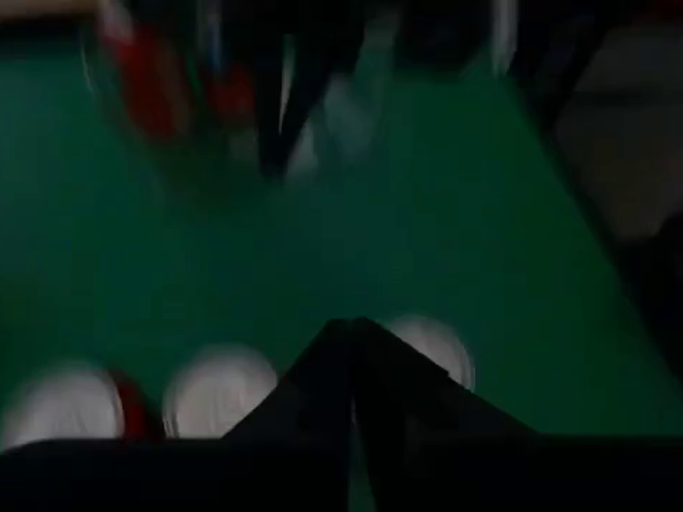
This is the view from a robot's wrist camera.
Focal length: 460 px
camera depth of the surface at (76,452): 0.03 metres
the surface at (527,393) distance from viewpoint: 0.35 metres
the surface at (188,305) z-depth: 0.37 metres
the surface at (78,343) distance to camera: 0.34 metres
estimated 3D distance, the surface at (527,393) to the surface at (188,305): 0.27 metres
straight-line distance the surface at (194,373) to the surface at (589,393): 0.29 metres
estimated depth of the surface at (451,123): 0.50 metres
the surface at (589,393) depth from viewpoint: 0.35 metres
